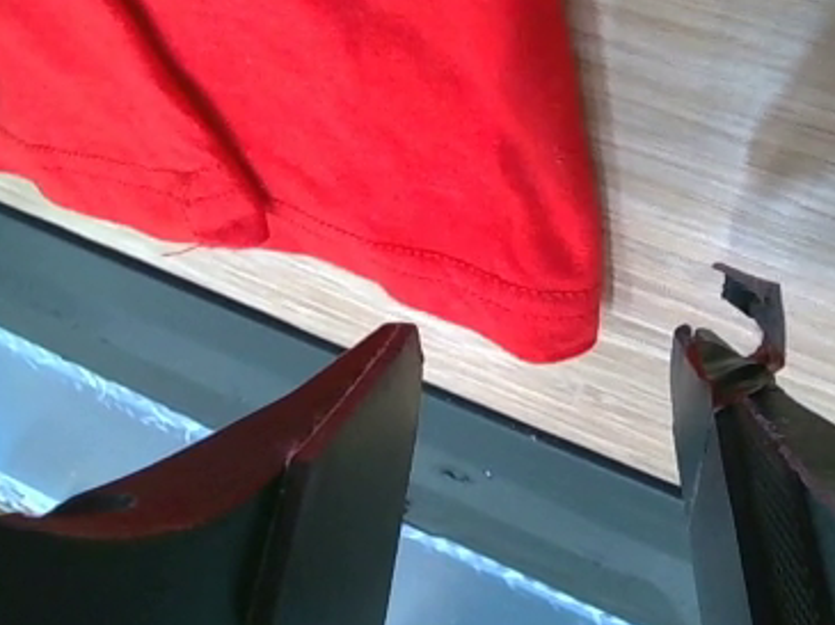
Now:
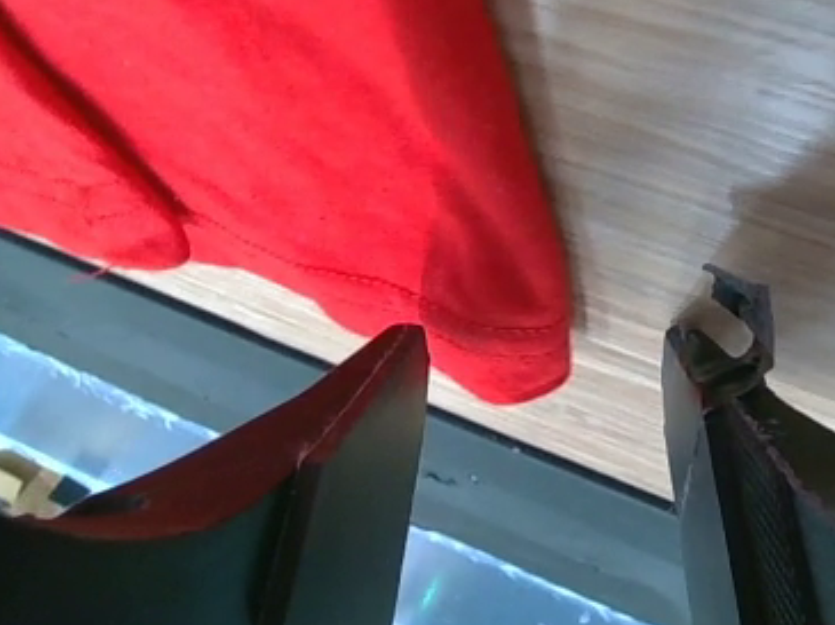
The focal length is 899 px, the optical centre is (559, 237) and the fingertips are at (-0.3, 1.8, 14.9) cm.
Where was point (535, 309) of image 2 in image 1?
[575, 274]
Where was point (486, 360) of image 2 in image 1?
[529, 321]
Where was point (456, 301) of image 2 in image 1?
[507, 268]
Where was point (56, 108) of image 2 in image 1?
[176, 101]
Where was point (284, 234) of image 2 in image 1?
[359, 213]
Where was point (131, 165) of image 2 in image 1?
[231, 154]
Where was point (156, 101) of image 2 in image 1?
[265, 96]
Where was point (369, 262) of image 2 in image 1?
[432, 237]
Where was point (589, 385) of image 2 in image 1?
[607, 361]
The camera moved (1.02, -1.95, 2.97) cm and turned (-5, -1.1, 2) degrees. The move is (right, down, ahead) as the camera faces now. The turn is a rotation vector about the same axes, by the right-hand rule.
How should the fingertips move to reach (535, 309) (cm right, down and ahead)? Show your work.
Match in image 1: (575, 274)
Lens distortion: small
With the camera's turn undone = (575, 274) rotated by (5, 1.1, -2) degrees = (592, 195)
Shift in y = 195 − 309 = -114 px
Pixels from centre = 195 − 237 = -42 px
Depth = (focal length × move down − pixels from centre × move ahead) / shift = (899 × (-1.95) − (-42) × 2.97) / (-114) = (-1753.05 − (-124.74)) / (-114) = -1628.31 / (-114) = 14.3 cm
Right of the camera = (x − centre x) × depth / focal length = (535 − 559) × 14.3 / 899 = -0.4 cm
Down from the camera = (y − centre y) × depth / focal length = (309 − 237) × 14.3 / 899 = 1.1 cm
From the fingertips = (right, down, depth) − fingertips = (-0.4, 1.1, 14.3) − (-0.3, 1.8, 14.9) = (-0.1, -0.7, -0.6) cm
Between the fingers? yes
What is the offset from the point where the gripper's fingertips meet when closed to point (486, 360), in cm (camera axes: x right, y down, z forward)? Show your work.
Match in image 1: (529, 321)
Lens distortion: small
With the camera's turn undone = (529, 321) rotated by (5, 1.1, -2) degrees = (548, 243)
Shift in y = 243 − 360 = -117 px
Pixels from centre = 243 − 237 = 6 px
Depth = (focal length × move down − pixels from centre × move ahead) / shift = (899 × (-1.95) − 6 × 2.97) / (-117) = (-1753.05 − 17.82) / (-117) = -1770.87 / (-117) = 15.1 cm
Right of the camera = (x − centre x) × depth / focal length = (486 − 559) × 15.1 / 899 = -1.2 cm
Down from the camera = (y − centre y) × depth / focal length = (360 − 237) × 15.1 / 899 = 2.1 cm
From the fingertips = (right, down, depth) − fingertips = (-1.2, 2.1, 15.1) − (-0.3, 1.8, 14.9) = (-0.9, 0.3, 0.2) cm
Between the fingers? yes
